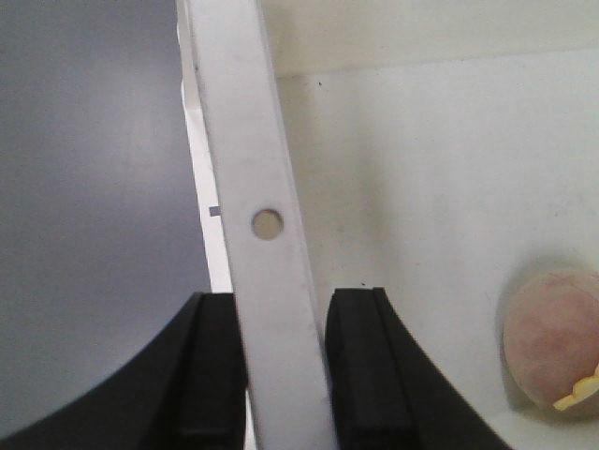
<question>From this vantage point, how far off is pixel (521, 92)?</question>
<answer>0.354 m</answer>
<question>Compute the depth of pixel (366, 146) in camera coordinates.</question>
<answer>0.328 m</answer>
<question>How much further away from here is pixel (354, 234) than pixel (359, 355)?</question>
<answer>0.218 m</answer>
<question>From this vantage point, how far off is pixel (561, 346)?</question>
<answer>0.264 m</answer>
